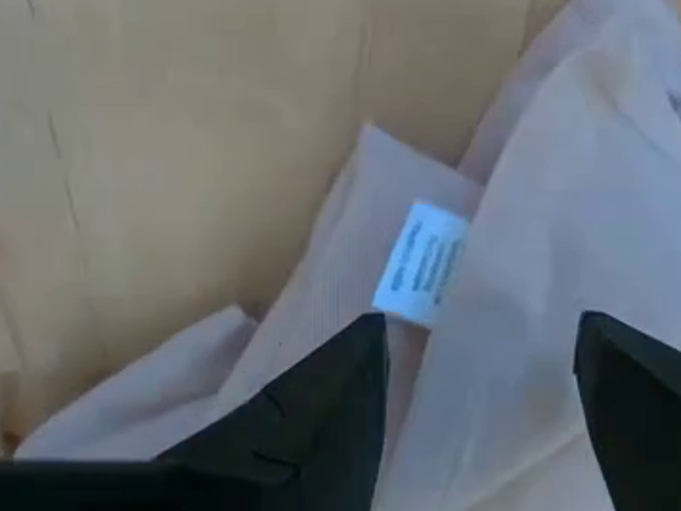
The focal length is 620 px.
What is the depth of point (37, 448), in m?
0.161
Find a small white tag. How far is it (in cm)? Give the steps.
Position in the image: (425, 253)
Endpoints: (393, 252), (448, 275)
Apparent size = √((448 - 393)² + (275 - 252)²) = 60 px
Physical size ≈ 1.2 cm
Distance from the camera = focal length × physical size / apparent size = 620 × 1.2 / 60 = 12.4 cm
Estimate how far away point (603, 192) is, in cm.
12.9
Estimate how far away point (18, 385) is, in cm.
16.4
